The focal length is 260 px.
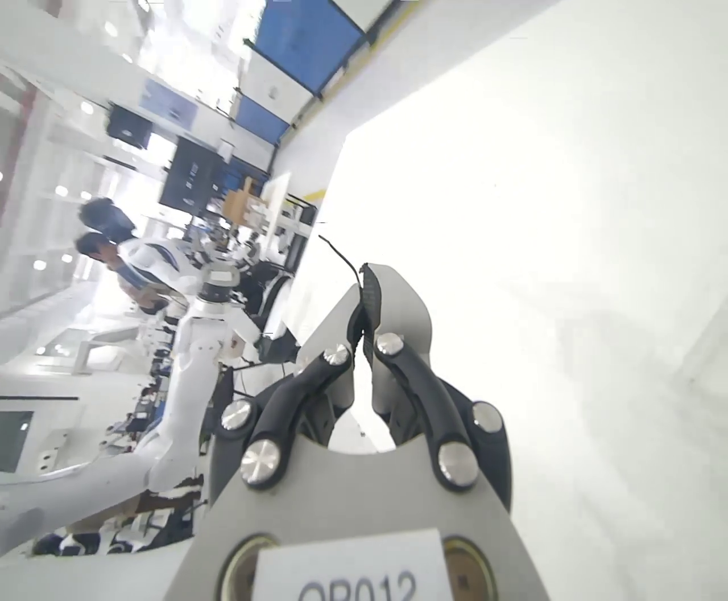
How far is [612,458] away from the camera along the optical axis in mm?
172

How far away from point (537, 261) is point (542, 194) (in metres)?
0.071

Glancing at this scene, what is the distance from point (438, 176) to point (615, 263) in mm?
260

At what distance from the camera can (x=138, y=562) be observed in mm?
336

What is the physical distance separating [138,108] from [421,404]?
5577 mm

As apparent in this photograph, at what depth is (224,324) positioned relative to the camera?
22.24 inches

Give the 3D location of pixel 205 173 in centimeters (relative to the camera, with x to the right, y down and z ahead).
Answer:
(-224.0, -138.2, 323.2)

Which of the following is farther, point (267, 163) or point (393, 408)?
point (267, 163)

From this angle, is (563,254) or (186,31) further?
(186,31)

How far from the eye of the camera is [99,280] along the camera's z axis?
3.998 m

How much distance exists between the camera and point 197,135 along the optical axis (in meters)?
4.053

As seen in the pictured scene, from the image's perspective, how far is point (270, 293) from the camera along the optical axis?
5.987 feet

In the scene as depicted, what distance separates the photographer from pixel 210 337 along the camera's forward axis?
1.806 ft

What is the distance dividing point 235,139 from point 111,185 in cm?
197.2

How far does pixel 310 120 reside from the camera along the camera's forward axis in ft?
12.979

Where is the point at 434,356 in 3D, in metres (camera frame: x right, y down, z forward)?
(0.066, 0.092, 0.312)

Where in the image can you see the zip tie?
(339, 254)

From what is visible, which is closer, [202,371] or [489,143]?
[489,143]
